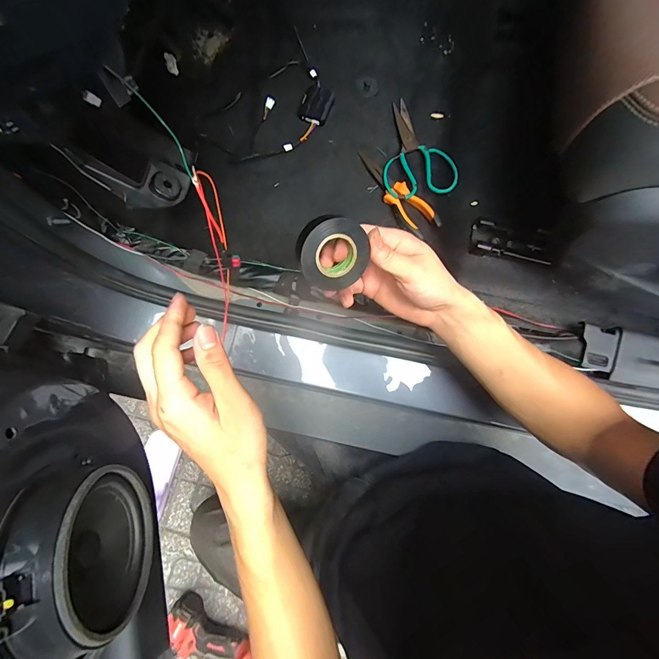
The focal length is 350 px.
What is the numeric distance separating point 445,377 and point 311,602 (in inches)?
12.31

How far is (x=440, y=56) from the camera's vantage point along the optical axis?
25.98 inches

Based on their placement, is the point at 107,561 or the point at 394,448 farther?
the point at 394,448

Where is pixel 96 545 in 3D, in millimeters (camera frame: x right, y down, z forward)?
(-196, 181, 290)

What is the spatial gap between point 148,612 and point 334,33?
912 mm

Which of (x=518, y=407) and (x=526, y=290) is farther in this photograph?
(x=526, y=290)

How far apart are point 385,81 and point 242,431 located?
690mm

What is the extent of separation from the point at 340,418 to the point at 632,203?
1.434 feet

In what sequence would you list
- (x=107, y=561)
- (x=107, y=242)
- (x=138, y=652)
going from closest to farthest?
(x=107, y=561), (x=138, y=652), (x=107, y=242)

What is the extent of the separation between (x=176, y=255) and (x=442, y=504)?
482mm

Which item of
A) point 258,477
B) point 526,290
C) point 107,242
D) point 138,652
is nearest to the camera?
point 258,477

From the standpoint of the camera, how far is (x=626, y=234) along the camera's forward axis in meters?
0.341

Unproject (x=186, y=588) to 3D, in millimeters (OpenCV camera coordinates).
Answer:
(-319, 574, 778)

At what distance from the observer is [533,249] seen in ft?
1.624

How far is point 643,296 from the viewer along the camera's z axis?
421 mm

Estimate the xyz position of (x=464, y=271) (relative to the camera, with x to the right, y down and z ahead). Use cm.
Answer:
(19.9, -8.7, 52.4)

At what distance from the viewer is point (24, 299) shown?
1.164 ft

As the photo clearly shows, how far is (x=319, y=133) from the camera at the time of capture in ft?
1.998

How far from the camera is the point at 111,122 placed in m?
0.377

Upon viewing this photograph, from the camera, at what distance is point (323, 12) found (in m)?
0.620

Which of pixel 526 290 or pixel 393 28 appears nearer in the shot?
pixel 526 290

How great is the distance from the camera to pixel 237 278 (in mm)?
498

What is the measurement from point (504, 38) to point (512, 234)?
36.3 centimetres
